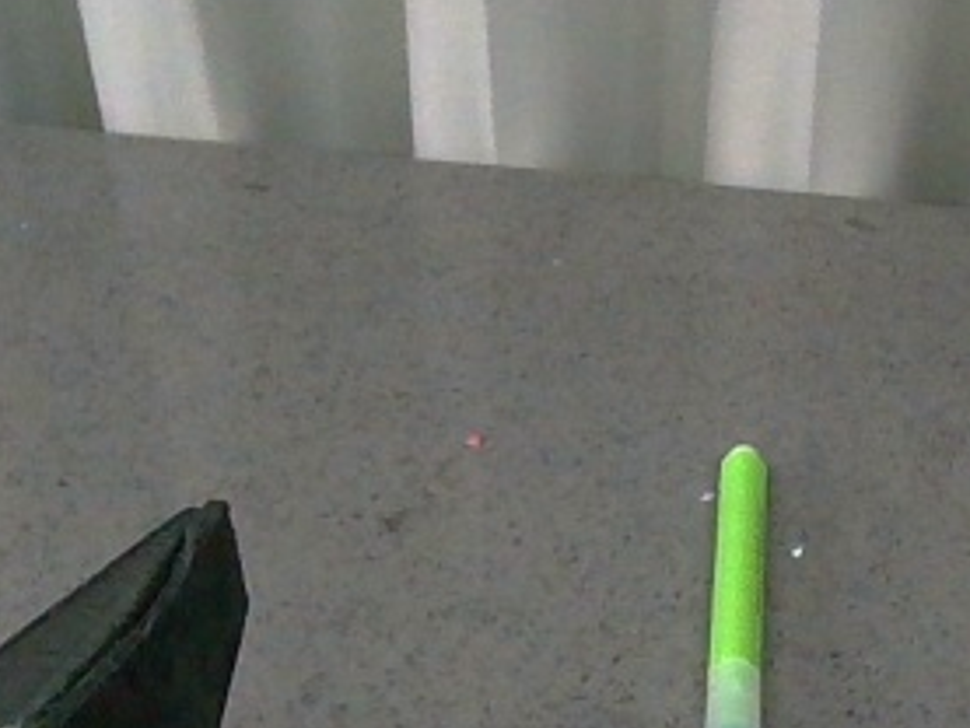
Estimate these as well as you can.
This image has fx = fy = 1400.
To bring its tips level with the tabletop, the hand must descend 0.250 meters.
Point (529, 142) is 0.015 meters above the tabletop.
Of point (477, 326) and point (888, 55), point (477, 326) is lower.
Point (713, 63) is 0.061 meters above the tabletop.
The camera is 0.321 meters above the tabletop.
